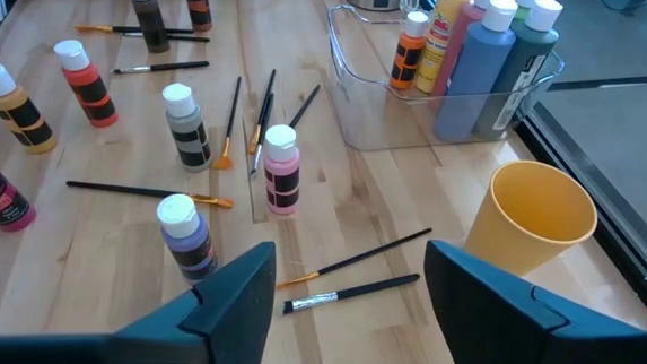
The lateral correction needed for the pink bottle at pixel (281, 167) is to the left.
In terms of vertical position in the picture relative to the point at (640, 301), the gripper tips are further up.
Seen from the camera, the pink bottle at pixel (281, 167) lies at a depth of 33.2 cm.
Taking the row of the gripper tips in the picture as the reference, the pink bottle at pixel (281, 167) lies above it.
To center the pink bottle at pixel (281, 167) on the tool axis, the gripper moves 4.9 cm left and 3.6 cm down.
